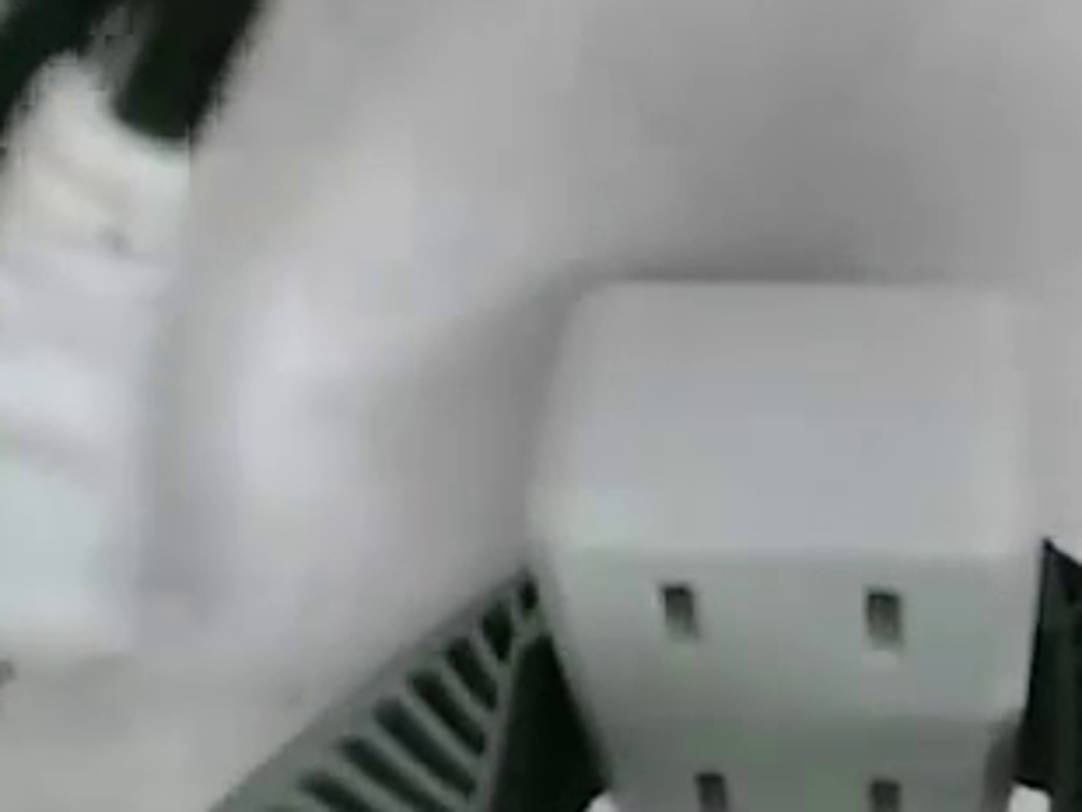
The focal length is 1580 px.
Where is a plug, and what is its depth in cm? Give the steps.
Location: (786, 523)
Opposite edges: (542, 583), (1036, 594)
Size in the image = √((1036 − 542)² + (594 − 583)²) = 494 px
Physical size ≈ 3.0 cm
Depth = focal length × physical size ÷ size in the image = 1580 × 3.0 ÷ 494 = 9.6 cm
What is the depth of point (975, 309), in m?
0.101
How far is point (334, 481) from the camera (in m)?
0.117
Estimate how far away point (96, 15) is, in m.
0.089
